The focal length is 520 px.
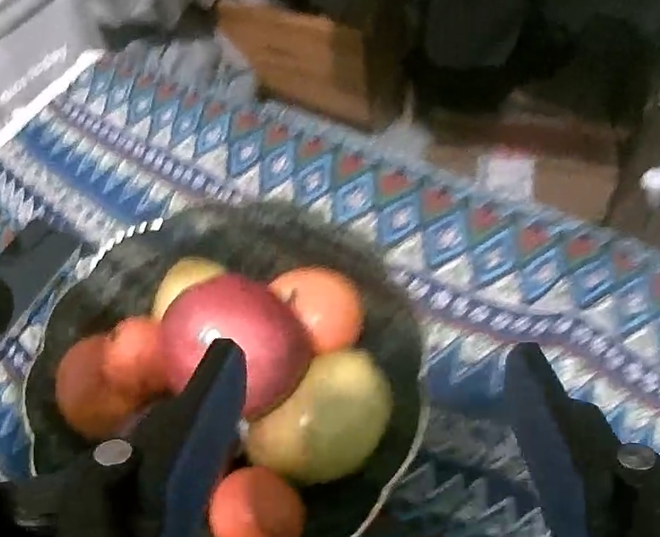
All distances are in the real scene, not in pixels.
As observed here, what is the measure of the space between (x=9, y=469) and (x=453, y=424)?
0.948 feet

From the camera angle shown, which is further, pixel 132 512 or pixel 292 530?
pixel 292 530

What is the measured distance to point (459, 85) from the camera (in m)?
0.784

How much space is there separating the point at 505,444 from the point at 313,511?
10.4 cm

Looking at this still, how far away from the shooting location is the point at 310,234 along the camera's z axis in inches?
14.03

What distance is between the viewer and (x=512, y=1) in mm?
468

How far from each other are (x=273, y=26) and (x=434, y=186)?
62.7cm

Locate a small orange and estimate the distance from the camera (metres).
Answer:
(256, 513), 0.221 metres

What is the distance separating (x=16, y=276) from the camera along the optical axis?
1.261ft

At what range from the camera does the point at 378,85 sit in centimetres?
84.1

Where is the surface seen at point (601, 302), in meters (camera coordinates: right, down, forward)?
(0.160, 0.023, 0.282)

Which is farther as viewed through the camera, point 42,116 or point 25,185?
point 42,116

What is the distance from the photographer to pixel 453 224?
352mm

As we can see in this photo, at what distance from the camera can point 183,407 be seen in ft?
0.305

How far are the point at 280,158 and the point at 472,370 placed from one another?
0.220 meters

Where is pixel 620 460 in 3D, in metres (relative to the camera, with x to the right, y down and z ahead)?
(0.046, 0.033, 0.072)

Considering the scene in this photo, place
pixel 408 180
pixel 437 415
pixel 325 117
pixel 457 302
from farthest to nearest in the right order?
pixel 325 117
pixel 408 180
pixel 457 302
pixel 437 415

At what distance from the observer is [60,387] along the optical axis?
0.915ft

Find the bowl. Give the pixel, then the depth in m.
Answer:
(396, 335), 0.284 m
